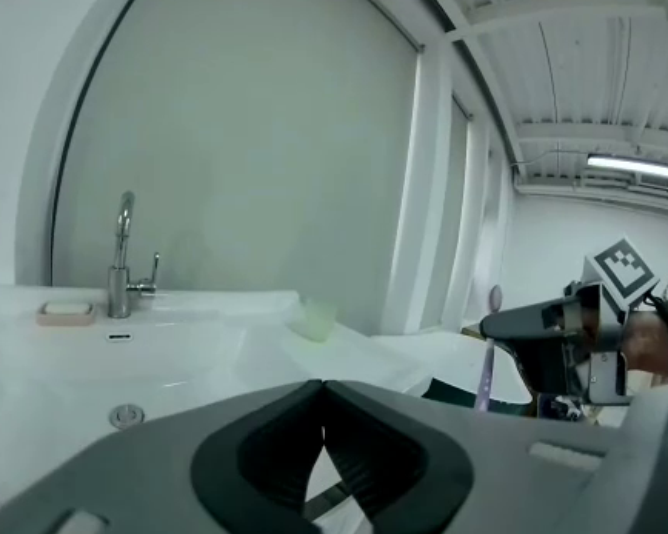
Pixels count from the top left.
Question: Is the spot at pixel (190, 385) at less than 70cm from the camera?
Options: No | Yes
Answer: Yes

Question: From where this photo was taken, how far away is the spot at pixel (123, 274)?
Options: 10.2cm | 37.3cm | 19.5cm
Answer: 37.3cm

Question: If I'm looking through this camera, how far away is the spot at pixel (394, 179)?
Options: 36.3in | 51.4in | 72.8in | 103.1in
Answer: 51.4in

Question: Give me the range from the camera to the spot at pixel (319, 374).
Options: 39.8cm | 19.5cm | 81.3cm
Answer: 39.8cm

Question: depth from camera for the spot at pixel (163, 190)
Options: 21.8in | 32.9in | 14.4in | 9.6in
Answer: 21.8in

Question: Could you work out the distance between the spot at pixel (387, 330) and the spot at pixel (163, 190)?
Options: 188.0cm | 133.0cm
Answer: 133.0cm

